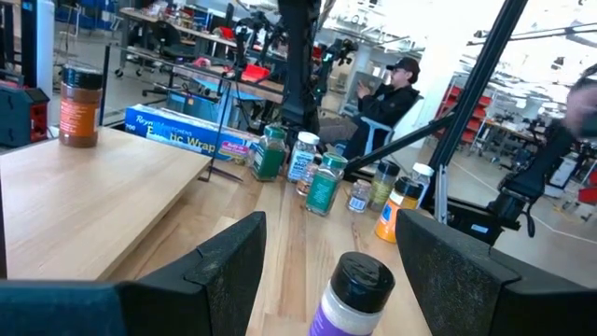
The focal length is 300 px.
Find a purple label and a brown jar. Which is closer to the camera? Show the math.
Purple label: pixel (320, 320), depth ≈ 23.1 cm
Brown jar: pixel (81, 79), depth ≈ 38.3 cm
Depths: 23.1 < 38.3
Closer to the camera: purple label
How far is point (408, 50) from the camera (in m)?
3.948
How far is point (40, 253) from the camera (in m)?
0.237
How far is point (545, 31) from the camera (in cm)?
371.6
